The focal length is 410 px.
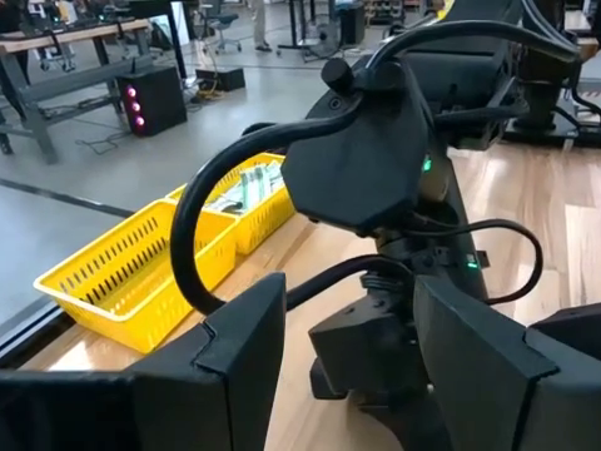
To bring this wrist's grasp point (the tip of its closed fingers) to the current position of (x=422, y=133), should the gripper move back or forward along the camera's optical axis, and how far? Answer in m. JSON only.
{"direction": "forward", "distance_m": 0.048}

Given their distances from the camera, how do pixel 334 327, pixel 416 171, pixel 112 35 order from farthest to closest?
pixel 112 35, pixel 334 327, pixel 416 171

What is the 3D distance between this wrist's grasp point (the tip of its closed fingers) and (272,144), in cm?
6.3

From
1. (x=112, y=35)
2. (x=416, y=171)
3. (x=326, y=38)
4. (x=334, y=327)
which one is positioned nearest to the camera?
(x=416, y=171)

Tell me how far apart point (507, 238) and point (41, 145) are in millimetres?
3500

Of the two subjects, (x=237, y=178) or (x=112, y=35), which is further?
(x=112, y=35)

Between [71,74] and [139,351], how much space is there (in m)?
3.510

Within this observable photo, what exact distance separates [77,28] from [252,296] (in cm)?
375.9

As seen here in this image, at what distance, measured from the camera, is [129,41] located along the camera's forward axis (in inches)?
143.01

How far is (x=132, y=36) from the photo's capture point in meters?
3.626

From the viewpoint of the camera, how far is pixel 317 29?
4.957 m

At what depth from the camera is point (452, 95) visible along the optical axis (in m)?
0.215

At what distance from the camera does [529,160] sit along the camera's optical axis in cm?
60.4

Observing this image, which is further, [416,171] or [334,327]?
[334,327]

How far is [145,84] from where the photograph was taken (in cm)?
340.3

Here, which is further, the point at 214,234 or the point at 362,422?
the point at 214,234

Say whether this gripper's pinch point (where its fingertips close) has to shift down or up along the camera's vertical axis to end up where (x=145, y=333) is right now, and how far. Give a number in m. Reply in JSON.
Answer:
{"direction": "down", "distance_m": 0.068}

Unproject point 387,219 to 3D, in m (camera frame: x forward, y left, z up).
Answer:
(0.157, -0.034, 0.002)

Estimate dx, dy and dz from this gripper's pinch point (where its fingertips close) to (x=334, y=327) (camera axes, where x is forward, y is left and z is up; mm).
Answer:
(85, -2, -29)

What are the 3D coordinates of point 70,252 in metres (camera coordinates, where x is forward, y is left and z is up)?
(2.075, 1.151, -0.136)

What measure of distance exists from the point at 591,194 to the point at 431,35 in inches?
18.23

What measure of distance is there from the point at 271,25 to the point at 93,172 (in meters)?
3.757

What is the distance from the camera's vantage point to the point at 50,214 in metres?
2.445

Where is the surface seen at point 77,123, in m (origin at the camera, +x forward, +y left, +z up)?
(3.881, 2.090, 0.956)

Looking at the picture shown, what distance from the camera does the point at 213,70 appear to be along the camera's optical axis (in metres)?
4.491

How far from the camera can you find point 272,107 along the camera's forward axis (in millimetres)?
4016

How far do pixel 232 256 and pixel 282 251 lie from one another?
6.1 centimetres
